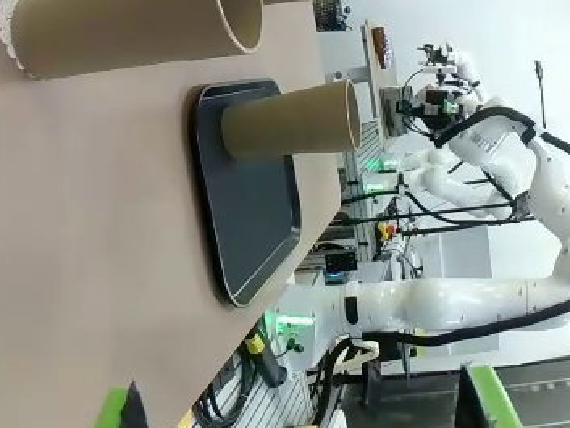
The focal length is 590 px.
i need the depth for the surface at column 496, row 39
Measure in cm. Around 374.5 cm.
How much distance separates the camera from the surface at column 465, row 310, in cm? It's 108.7 cm away.
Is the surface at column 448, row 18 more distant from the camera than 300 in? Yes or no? no
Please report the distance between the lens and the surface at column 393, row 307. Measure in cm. It's roughly 113.1 cm from the lens.
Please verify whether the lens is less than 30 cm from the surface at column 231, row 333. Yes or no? no
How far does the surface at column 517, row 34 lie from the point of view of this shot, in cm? 370.5 cm, roughly.
